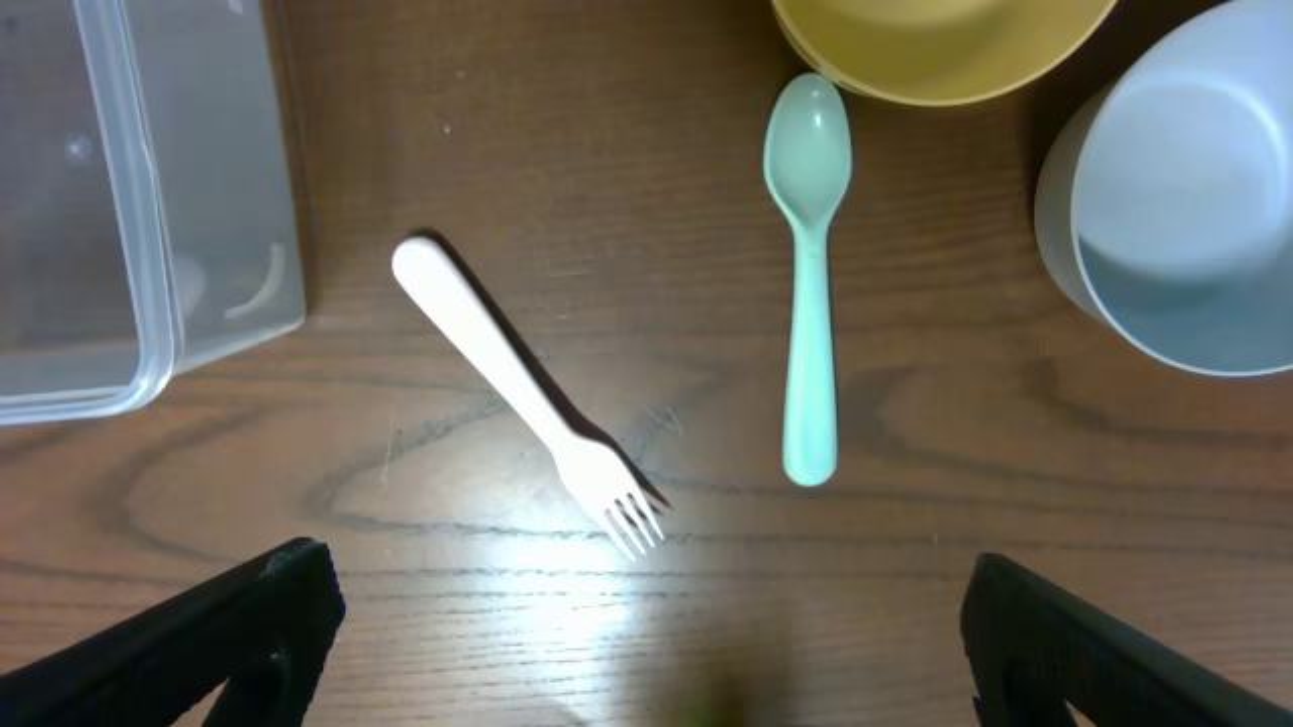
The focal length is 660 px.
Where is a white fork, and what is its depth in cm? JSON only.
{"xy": [594, 473], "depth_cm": 27.8}
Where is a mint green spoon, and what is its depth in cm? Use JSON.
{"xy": [811, 148], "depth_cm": 24.7}
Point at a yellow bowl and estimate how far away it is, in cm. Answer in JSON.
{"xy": [910, 51], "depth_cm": 24.1}
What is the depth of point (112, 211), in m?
0.27
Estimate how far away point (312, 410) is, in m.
0.28
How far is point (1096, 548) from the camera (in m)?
0.28
